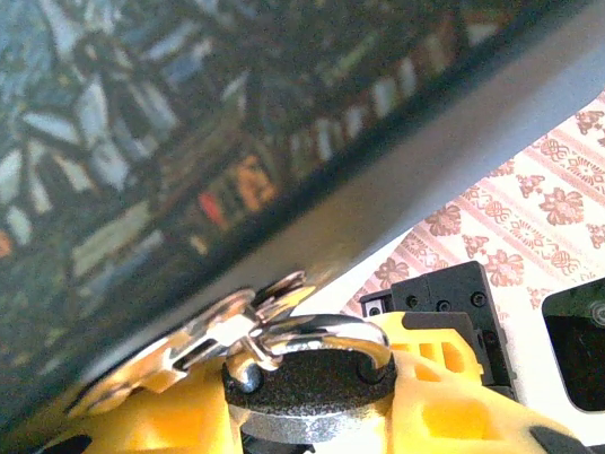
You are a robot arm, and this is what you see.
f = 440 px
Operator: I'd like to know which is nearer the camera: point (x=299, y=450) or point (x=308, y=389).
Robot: Point (x=308, y=389).
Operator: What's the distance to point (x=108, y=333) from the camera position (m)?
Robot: Approximately 0.051 metres.
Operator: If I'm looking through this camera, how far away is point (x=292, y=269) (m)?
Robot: Approximately 0.068 metres.
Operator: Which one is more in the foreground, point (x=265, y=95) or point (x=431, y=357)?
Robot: Point (x=265, y=95).
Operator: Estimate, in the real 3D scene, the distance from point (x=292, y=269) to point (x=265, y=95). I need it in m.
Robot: Approximately 0.030 metres.
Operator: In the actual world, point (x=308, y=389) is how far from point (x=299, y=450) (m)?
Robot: Approximately 0.509 metres.
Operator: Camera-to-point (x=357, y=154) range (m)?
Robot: Approximately 0.047 metres.
